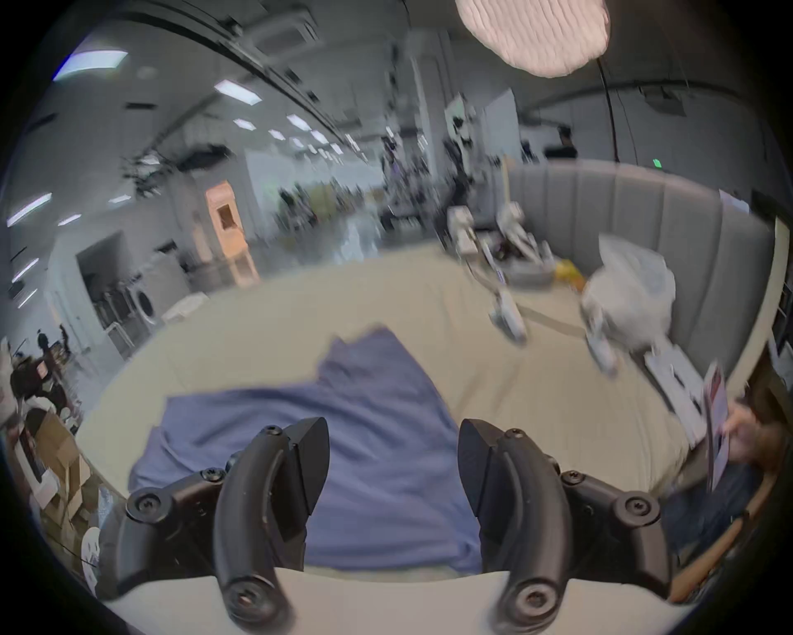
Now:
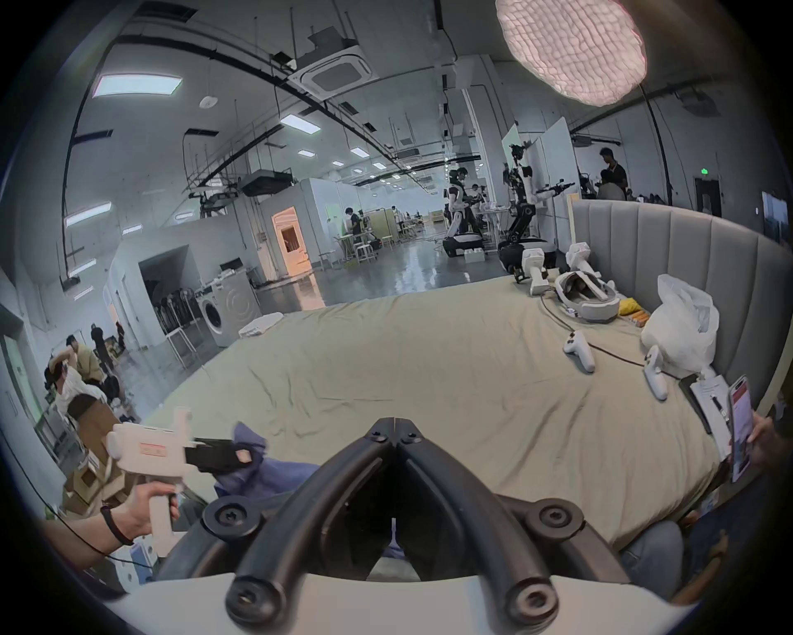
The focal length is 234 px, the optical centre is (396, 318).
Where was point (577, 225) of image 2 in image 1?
[511, 189]
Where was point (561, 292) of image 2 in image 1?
[488, 254]
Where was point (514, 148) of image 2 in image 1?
[458, 120]
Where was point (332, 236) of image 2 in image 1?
[268, 212]
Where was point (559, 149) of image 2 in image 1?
[504, 123]
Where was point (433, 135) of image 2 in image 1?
[377, 107]
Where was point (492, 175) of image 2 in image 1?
[434, 149]
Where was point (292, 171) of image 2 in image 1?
[227, 144]
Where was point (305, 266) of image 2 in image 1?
[241, 246]
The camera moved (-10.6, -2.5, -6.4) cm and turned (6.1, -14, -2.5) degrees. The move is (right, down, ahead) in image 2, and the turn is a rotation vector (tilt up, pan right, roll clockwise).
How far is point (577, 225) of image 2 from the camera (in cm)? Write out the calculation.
Match in image 1: (511, 189)
Lens distortion: too large to triangulate
Depth ≈ 90.2 cm
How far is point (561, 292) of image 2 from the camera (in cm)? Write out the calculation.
Match in image 1: (488, 254)
Lens distortion: too large to triangulate
Depth ≈ 73.1 cm
